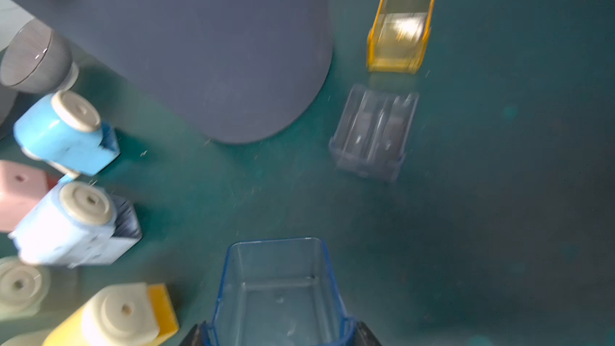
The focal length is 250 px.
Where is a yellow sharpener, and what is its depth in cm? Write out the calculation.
Location: (399, 34)
Opposite edges: (373, 22), (429, 32)
Apparent size = √((429 − 373)² + (32 − 22)²) = 57 px
Real size ≈ 4.8 cm
Distance from the camera = focal length × real size ÷ apparent size = 250 × 4.8 ÷ 57 = 21.1 cm
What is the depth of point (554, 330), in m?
0.157
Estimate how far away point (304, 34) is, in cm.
18.5
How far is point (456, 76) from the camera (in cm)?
21.2
